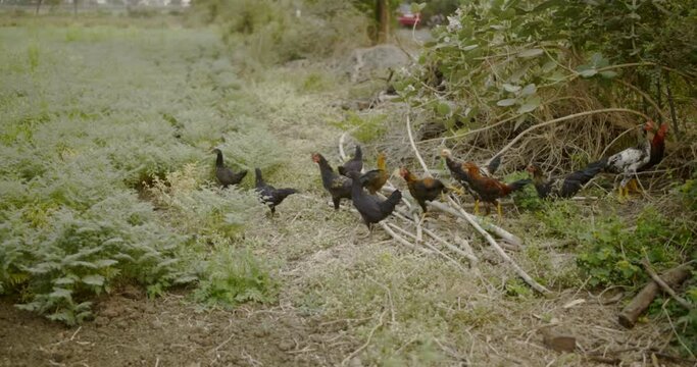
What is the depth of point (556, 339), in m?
3.445
